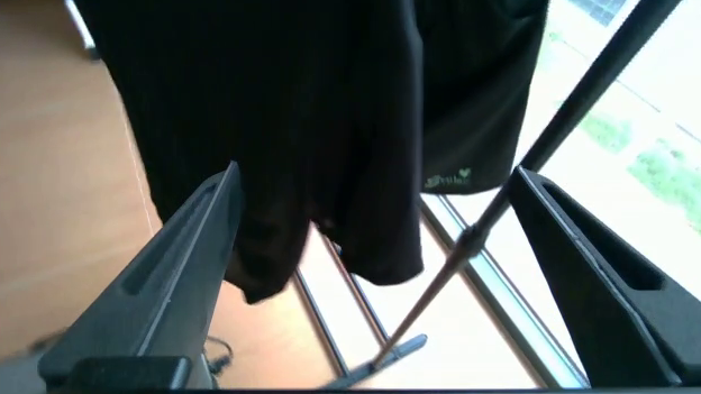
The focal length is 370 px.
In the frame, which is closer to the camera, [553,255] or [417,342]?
[553,255]

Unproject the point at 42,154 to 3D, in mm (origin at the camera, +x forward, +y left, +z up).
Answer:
(1379, 1197, 166)

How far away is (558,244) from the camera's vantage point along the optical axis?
4.26 inches

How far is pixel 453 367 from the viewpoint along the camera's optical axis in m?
1.112

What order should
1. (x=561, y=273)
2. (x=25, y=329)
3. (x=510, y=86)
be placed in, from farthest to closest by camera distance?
(x=25, y=329) → (x=510, y=86) → (x=561, y=273)

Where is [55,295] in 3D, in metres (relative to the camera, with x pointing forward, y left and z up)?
(1.080, 0.897, -0.301)

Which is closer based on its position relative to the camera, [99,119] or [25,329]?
[25,329]

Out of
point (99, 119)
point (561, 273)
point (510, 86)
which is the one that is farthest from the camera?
point (99, 119)

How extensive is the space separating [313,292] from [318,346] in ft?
0.566

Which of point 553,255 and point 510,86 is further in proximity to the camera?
point 510,86

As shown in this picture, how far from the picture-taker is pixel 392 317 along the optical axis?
3.896 ft

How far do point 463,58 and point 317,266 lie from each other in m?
0.948

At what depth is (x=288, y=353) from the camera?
3.616 feet

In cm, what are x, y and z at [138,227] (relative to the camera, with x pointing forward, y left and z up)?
(124.1, 73.6, -10.6)

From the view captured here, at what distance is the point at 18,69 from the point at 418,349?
211.9 centimetres

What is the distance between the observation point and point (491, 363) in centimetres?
113.1

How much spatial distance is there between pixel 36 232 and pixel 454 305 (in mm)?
1420

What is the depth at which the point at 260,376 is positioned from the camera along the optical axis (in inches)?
41.62

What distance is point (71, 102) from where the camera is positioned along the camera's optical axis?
5.102 ft

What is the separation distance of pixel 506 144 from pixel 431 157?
110 millimetres

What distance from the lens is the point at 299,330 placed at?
114.1 cm

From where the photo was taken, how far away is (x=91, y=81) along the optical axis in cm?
164.7

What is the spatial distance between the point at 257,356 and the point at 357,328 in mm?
317
